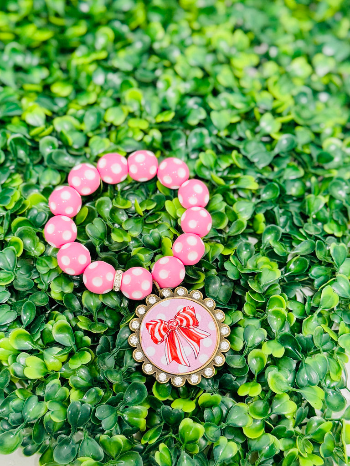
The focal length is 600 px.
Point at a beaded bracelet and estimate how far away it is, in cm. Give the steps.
Position in the image: (166, 309)
Opposite edges: (98, 161), (199, 380)
Size in the image = √((199 − 98)² + (380 − 161)²) = 241 px
Actual size ≈ 14.8 cm
Distance = focal length × actual size ÷ size in the image = 600 × 14.8 ÷ 241 = 36.8 cm
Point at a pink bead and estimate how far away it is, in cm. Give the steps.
Position in the image: (59, 230)
Opposite edges: (44, 238), (74, 223)
Size in the image = √((74 − 44)² + (238 − 223)²) = 34 px
Actual size ≈ 2.1 cm
Distance = focal length × actual size ÷ size in the image = 600 × 2.1 ÷ 34 = 37.1 cm
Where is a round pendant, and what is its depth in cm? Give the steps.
Position in the image: (179, 336)
Opposite edges: (136, 314), (224, 359)
Size in the image = √((224 − 136)² + (359 − 314)²) = 99 px
Actual size ≈ 5.9 cm
Distance = focal length × actual size ÷ size in the image = 600 × 5.9 ÷ 99 = 35.8 cm
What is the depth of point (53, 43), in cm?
48.2
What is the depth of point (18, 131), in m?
0.432
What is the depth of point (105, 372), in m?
0.352
